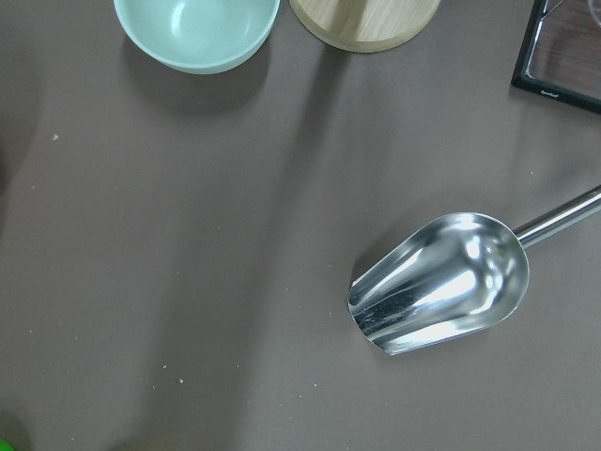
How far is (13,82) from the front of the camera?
39.8 cm

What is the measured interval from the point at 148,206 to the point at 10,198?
0.12m

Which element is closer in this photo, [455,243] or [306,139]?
[455,243]

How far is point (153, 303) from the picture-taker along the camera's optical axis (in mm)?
386

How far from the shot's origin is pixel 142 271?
388 mm

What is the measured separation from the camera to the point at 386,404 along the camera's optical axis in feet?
1.25

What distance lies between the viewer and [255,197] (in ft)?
1.29

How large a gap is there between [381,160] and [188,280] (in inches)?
8.09

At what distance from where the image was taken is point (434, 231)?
362 millimetres

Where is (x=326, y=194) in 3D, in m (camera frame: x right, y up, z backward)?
(0.022, 0.026, -0.394)

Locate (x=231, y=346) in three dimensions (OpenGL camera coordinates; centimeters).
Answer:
(-6.2, -10.8, -38.4)

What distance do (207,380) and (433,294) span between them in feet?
0.69

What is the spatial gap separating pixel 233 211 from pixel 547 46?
0.33 m

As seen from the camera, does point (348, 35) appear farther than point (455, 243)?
Yes

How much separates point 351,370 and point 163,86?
0.31 metres

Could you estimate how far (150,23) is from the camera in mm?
375

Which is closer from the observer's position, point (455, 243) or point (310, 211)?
point (455, 243)

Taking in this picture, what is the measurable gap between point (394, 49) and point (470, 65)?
0.07m

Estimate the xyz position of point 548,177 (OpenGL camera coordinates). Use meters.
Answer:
(0.226, 0.043, -0.397)

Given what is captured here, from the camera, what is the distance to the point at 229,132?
0.40 metres

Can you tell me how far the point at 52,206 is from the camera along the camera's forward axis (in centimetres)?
39.1
